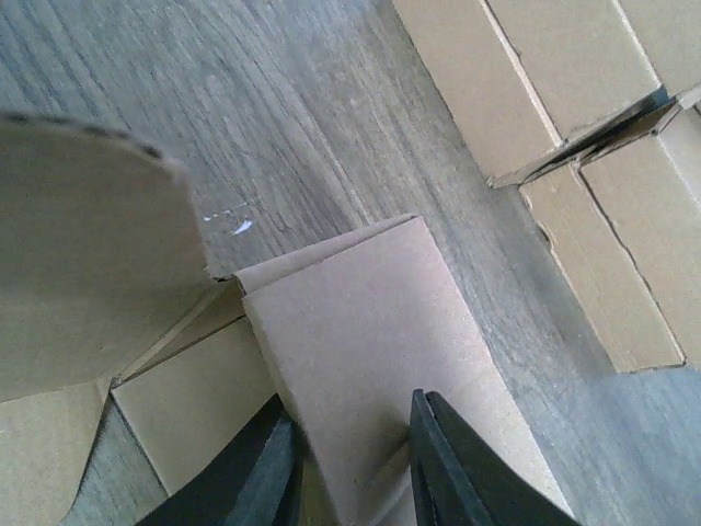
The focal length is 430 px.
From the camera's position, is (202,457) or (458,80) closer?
(202,457)

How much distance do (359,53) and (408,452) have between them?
0.281 metres

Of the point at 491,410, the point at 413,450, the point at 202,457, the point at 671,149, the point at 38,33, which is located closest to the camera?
the point at 413,450

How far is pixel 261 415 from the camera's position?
8.0cm

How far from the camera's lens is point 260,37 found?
252 millimetres

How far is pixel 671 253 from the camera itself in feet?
0.989

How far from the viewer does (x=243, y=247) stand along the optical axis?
0.676 feet

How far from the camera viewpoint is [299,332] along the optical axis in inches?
3.23

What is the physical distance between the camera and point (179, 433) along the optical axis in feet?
0.515

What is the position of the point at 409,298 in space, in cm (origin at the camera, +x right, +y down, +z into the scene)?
(1.5, 0.9, 10.3)

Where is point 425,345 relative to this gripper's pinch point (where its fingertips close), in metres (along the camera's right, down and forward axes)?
(0.017, -0.015, 0.006)

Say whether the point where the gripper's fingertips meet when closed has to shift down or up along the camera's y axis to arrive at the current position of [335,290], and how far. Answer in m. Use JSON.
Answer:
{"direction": "up", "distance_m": 0.029}

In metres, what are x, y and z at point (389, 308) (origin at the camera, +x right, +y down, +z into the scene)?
(0.009, 0.010, 0.098)

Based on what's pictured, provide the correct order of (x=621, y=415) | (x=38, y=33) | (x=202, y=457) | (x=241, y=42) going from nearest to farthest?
(x=202, y=457), (x=38, y=33), (x=241, y=42), (x=621, y=415)

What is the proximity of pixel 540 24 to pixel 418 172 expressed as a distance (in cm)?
12.0

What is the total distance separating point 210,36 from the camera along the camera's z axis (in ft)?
0.761

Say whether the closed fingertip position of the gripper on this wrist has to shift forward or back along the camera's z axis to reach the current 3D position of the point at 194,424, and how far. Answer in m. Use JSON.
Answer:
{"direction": "forward", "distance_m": 0.062}

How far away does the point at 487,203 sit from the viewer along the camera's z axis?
0.330m

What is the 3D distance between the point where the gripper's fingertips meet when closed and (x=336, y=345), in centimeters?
2.0

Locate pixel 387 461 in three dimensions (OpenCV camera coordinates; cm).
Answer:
(0.8, 4.0, 8.6)

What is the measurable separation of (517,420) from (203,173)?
0.559ft

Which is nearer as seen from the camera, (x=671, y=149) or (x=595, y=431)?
(x=671, y=149)

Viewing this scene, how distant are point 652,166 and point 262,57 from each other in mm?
266

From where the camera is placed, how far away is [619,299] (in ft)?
1.106

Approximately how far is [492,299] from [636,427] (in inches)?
7.38

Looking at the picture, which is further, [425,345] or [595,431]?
[595,431]

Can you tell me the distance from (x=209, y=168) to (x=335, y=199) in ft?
0.238
